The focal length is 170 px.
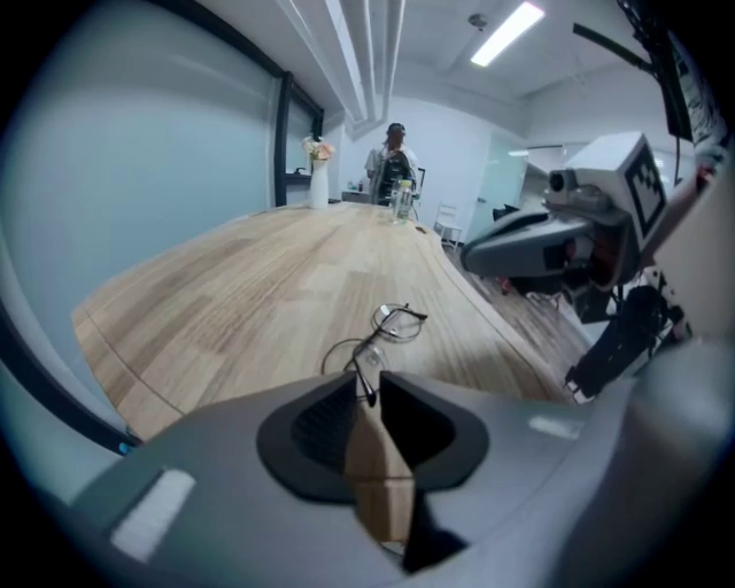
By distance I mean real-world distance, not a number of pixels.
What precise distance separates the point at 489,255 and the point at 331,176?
8.509ft

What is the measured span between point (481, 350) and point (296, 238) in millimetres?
430

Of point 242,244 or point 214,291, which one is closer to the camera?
point 214,291

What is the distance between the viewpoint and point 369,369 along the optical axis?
0.454 feet

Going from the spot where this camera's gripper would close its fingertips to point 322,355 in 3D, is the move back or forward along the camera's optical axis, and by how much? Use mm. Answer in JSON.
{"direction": "forward", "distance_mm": 34}

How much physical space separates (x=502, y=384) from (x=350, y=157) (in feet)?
12.180

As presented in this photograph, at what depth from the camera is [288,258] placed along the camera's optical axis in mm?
299

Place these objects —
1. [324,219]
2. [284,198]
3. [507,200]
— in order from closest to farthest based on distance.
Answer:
1. [324,219]
2. [284,198]
3. [507,200]

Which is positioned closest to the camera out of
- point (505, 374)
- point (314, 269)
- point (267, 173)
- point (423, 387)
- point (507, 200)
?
point (423, 387)

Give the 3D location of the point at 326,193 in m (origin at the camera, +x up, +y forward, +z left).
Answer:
(0.486, 0.825, 0.222)

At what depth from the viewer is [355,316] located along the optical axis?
0.633ft

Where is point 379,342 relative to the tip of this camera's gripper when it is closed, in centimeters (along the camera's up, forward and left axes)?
(-0.2, 5.4, -0.2)

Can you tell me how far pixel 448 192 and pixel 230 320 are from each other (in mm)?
3777

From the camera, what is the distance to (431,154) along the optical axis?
2.660 m

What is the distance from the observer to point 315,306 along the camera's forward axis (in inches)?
7.82

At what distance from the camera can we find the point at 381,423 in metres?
0.103

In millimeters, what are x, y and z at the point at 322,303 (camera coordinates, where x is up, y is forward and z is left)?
(-21, 204, 57)

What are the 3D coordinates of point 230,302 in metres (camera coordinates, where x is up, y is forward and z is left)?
(-0.020, 0.181, 0.173)

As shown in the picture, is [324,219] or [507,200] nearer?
[324,219]

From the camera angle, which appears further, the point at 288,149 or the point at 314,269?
the point at 288,149

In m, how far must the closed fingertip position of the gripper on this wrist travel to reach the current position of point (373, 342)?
0.054

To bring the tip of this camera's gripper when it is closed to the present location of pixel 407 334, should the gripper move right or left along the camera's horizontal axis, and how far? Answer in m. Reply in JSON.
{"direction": "right", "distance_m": 0.032}

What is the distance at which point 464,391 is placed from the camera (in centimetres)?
6.8

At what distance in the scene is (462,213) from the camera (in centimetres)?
312.2

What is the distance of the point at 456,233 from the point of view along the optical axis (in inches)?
126.67

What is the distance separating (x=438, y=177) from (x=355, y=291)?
359.8 centimetres

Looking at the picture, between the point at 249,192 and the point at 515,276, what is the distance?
1.510 m
